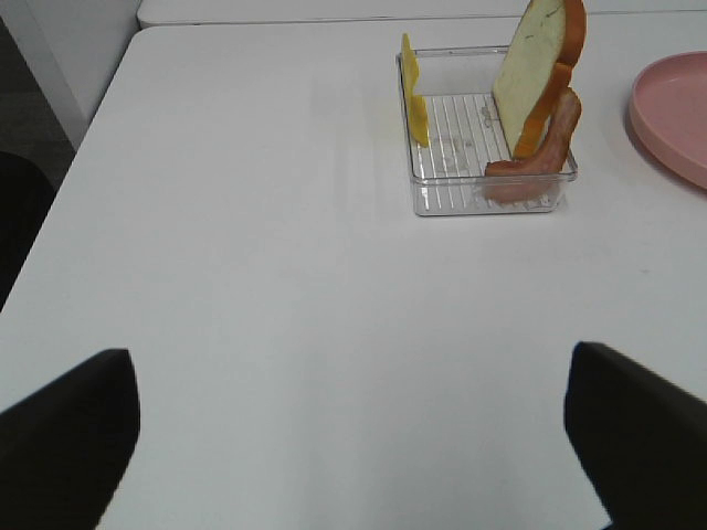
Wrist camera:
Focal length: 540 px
How much should the claw move across and up or down to aim at the bread slice at (534, 76) (metres)?
right by 0.166; up by 0.036
Tool tip moves 0.3 metres along its heading. Still short of the bread slice at (534, 76) afterwards? Reply YES or NO.
YES.
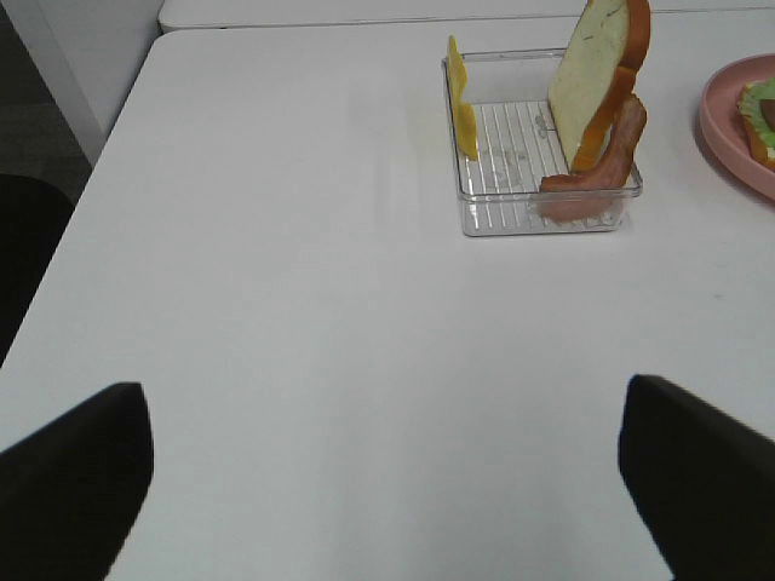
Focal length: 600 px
How much should the claw move across and up or down to aim at the bread slice at (593, 81) (metres)?
right by 0.172; up by 0.038
Tool tip moves 0.54 metres along its heading. Still short of the bread slice at (593, 81) afterwards? Reply YES or NO.
NO.
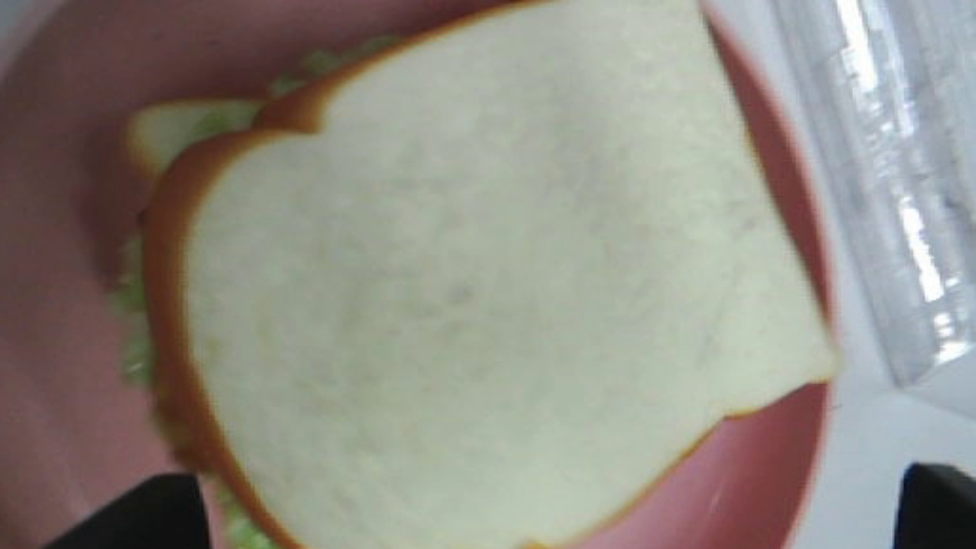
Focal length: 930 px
How much should the claw move across and up or down to aim at the bread slice at (488, 268) (metres)?
left by 0.011; up by 0.014
Tool tip moves 0.2 metres along its heading. Still short of the bread slice at (488, 268) afterwards? Reply YES or NO.
NO.
